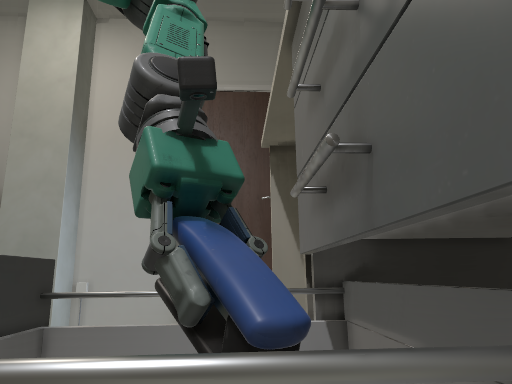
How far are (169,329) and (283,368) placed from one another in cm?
53.8

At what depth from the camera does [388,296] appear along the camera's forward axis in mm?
444

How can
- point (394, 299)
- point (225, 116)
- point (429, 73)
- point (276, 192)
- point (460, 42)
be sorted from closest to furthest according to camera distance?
1. point (460, 42)
2. point (429, 73)
3. point (394, 299)
4. point (276, 192)
5. point (225, 116)

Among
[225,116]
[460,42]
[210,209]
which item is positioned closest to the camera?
[460,42]

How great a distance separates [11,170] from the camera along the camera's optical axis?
272.4 centimetres

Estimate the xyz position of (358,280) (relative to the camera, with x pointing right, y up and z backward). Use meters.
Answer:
(0.181, -0.156, -0.653)

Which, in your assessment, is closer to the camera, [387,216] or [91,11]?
[387,216]

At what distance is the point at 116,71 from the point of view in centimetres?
325.2

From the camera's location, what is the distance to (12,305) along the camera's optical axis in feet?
1.715

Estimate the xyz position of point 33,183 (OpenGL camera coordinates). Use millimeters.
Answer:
(-1630, 62, -2712)

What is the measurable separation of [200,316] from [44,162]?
9.808 ft

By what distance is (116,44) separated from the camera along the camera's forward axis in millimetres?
3309

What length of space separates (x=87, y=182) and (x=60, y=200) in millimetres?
358

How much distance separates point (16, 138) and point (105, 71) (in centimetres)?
93.6

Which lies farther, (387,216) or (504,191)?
(387,216)

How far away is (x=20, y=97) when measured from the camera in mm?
2852

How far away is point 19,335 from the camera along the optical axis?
20.43 inches

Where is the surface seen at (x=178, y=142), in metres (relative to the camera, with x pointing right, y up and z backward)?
(-0.058, 0.037, -0.275)

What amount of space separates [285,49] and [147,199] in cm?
62.5

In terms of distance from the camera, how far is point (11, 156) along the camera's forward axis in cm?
274.7

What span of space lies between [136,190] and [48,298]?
443 mm

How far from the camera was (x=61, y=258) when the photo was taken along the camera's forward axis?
266.0cm

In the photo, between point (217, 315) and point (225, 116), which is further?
point (225, 116)
